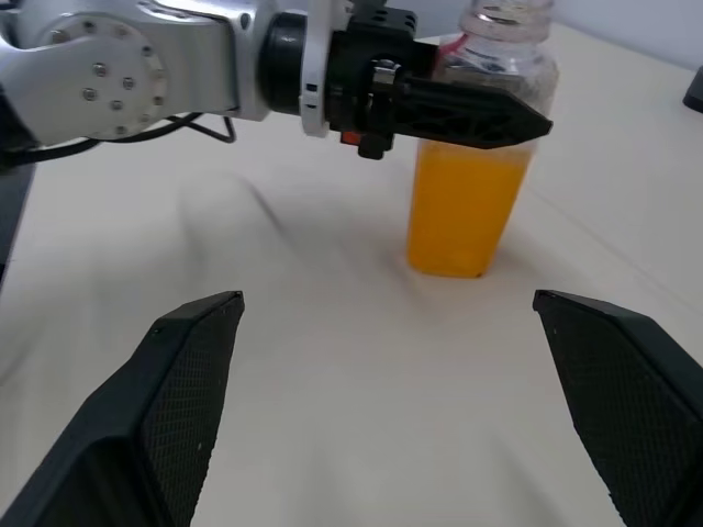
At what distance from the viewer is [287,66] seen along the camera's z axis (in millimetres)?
215

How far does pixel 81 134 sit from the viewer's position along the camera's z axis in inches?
7.99

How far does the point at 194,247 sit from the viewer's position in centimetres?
31.6

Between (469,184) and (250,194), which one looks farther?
(250,194)

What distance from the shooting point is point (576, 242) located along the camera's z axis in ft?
1.020

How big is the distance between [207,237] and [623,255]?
0.984 feet

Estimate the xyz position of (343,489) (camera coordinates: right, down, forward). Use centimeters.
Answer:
(-0.2, 9.9, 18.8)

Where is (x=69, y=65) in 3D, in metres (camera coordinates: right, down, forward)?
(-0.121, -0.086, 0.185)

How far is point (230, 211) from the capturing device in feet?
1.147

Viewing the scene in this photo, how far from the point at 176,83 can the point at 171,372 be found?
190 millimetres

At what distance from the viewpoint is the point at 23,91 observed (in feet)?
0.599

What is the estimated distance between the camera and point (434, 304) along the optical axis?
0.880ft

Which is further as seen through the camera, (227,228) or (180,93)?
(227,228)

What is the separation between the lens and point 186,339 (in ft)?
0.235

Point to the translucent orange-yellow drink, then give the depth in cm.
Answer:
[466,216], 25.3 cm

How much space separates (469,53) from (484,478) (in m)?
0.195

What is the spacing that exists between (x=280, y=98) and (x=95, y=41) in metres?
0.086

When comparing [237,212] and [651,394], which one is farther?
[237,212]
